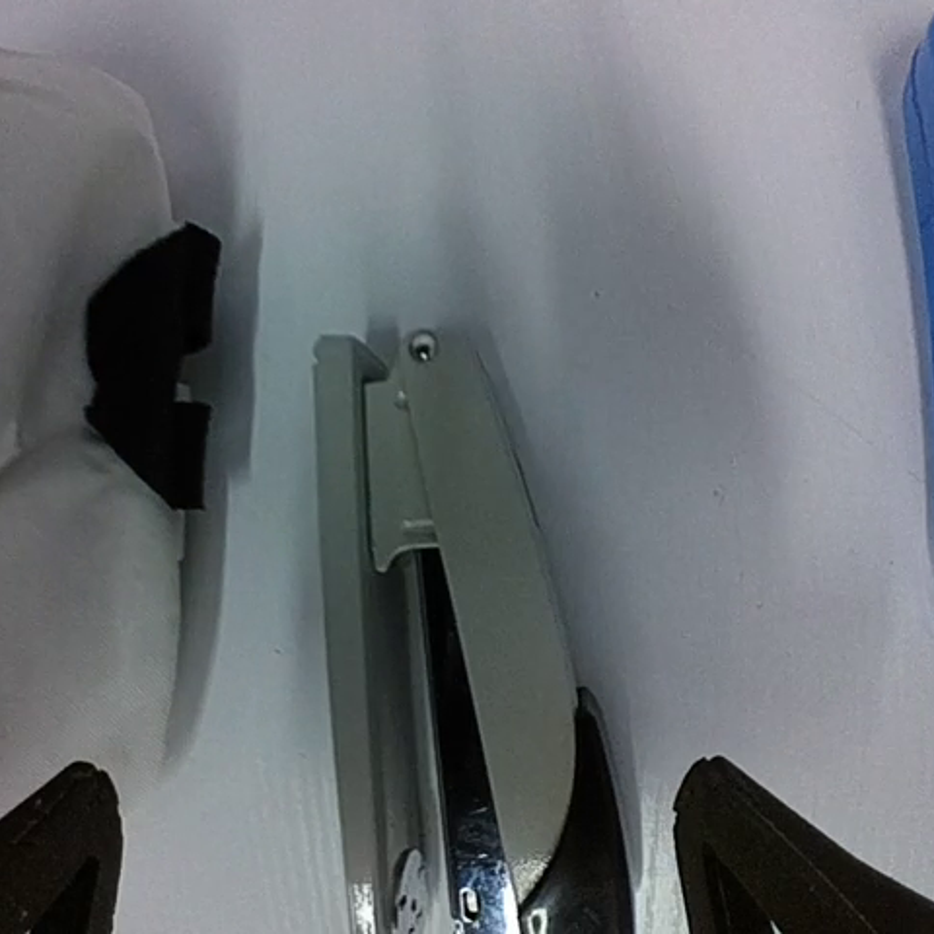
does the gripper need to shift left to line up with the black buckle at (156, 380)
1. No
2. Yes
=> 2
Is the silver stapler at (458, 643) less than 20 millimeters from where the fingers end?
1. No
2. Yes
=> 1
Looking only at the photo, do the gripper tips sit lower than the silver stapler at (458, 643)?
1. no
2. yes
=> 2
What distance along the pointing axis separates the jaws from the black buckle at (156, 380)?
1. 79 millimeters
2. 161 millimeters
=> 1
